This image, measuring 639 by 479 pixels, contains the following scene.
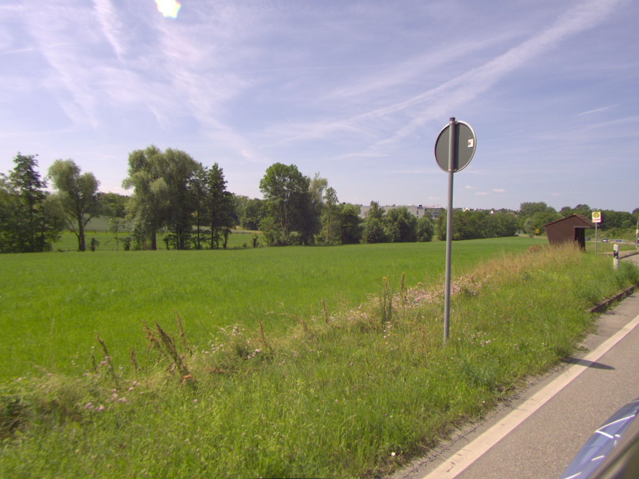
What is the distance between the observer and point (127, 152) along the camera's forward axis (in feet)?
237

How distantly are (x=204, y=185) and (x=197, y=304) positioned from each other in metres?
71.3

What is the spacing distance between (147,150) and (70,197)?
50.1ft

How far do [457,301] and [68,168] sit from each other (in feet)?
230

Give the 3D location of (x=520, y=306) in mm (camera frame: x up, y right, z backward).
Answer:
(-1147, 3543, -7343)

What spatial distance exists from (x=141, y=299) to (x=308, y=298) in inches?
191

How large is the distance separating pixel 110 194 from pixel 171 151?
1361 cm

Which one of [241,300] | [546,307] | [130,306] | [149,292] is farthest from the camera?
[149,292]

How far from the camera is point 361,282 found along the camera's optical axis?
16.3 meters

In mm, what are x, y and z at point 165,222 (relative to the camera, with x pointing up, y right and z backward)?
(3083, -29350, -73386)

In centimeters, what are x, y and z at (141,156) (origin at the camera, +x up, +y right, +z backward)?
(1498, -3345, -7203)

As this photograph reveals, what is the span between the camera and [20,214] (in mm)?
58498

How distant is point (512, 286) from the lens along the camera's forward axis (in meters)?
9.47

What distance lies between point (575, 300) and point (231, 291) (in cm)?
927

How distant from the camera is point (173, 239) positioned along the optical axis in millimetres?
74798

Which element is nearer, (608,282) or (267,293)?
(608,282)

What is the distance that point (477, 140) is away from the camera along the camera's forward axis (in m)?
4.74

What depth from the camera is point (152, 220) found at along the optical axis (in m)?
70.1

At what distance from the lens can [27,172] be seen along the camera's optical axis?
60.3m

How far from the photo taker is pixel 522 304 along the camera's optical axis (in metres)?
7.43

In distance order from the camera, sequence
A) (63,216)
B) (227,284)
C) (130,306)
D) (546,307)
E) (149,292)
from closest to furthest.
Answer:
(546,307) → (130,306) → (149,292) → (227,284) → (63,216)

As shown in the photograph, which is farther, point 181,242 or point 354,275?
point 181,242

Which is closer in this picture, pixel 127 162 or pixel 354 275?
pixel 354 275
